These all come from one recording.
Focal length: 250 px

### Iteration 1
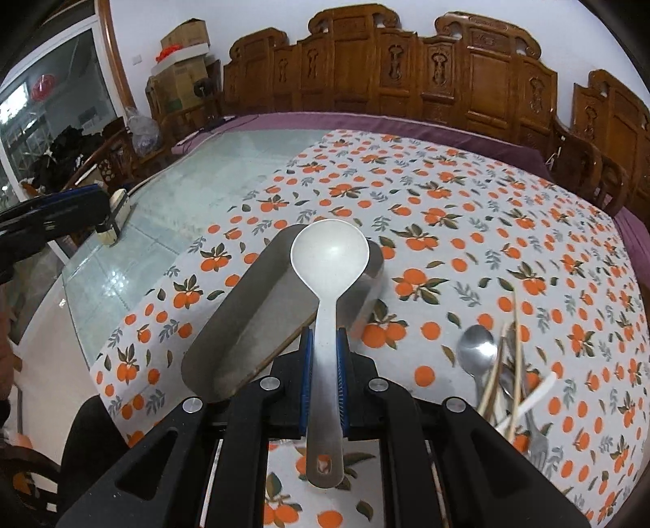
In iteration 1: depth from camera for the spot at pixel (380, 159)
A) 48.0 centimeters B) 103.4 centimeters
A

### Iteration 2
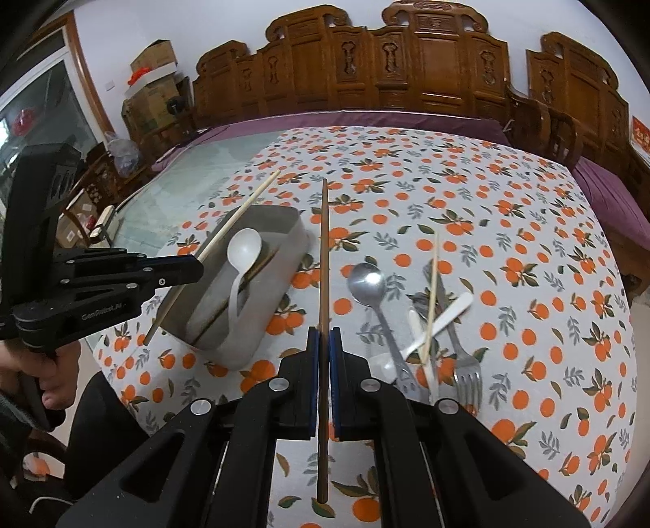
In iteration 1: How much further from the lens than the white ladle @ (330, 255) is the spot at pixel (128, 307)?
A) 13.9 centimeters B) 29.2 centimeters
A
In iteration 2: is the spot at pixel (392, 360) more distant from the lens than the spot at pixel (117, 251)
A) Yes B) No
A
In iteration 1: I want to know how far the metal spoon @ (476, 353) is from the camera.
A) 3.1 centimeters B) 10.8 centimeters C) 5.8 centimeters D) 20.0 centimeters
D
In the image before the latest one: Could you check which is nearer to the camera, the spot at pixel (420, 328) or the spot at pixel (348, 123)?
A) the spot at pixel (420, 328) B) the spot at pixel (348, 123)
A
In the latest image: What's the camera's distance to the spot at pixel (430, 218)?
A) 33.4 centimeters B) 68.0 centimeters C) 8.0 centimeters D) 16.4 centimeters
A
